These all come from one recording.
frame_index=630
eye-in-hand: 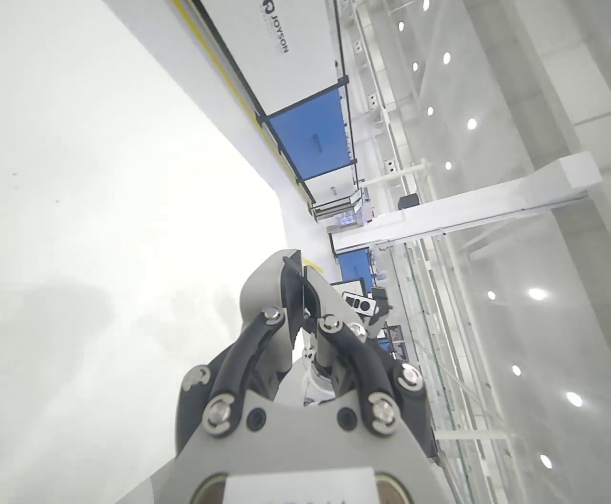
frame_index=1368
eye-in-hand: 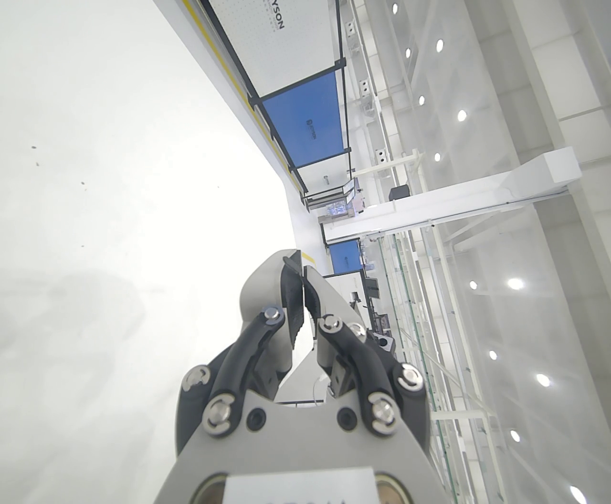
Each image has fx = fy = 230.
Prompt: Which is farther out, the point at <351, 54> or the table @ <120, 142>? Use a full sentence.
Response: Between the point at <351, 54> and the table @ <120, 142>, the greater distance from the camera belongs to the point at <351, 54>.

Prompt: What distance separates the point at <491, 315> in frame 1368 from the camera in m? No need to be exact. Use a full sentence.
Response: Relative to the camera, the point at <491, 315> in frame 1368 sits at a depth of 4.3 metres.

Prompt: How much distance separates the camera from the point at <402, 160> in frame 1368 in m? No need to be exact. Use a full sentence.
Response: Along the camera's viewing axis, the point at <402, 160> in frame 1368 is 5.0 metres out.

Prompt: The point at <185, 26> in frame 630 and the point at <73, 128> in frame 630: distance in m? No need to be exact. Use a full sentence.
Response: The 3D distance between the point at <185, 26> in frame 630 and the point at <73, 128> in frame 630 comes to 1.8 metres.

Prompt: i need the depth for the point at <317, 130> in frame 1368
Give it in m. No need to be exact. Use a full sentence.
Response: The point at <317, 130> in frame 1368 has a depth from the camera of 2.7 metres.

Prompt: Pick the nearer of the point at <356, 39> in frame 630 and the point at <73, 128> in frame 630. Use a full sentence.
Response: Of the point at <356, 39> in frame 630 and the point at <73, 128> in frame 630, the one in front from the camera's view is the point at <73, 128> in frame 630.

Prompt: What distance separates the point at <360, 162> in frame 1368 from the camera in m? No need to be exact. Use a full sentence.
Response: The point at <360, 162> in frame 1368 is at a depth of 5.5 metres.

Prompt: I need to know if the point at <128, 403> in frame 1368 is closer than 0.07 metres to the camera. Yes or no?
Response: No.

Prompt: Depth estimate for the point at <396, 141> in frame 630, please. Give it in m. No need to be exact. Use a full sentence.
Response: The range from the camera to the point at <396, 141> in frame 630 is 5.7 metres.

